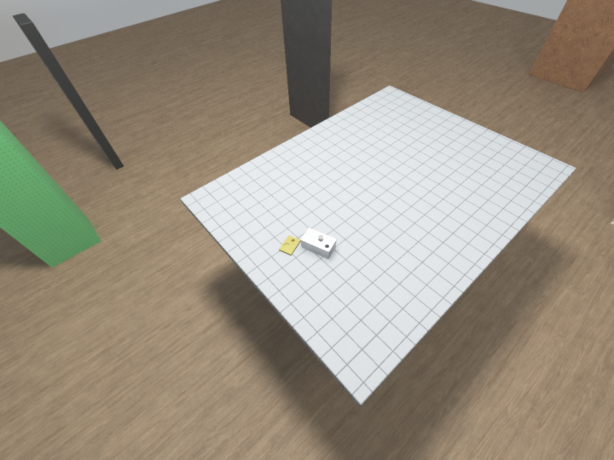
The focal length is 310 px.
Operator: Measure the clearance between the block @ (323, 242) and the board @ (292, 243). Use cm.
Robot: 1.2 centimetres
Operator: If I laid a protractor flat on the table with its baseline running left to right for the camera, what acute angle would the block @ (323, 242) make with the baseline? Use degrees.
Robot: 29°
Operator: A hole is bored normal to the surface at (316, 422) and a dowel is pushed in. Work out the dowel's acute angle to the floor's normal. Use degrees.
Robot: 0°
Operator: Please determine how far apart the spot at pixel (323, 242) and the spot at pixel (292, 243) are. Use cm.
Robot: 10.5 centimetres
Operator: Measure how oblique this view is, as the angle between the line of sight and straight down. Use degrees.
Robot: 38°
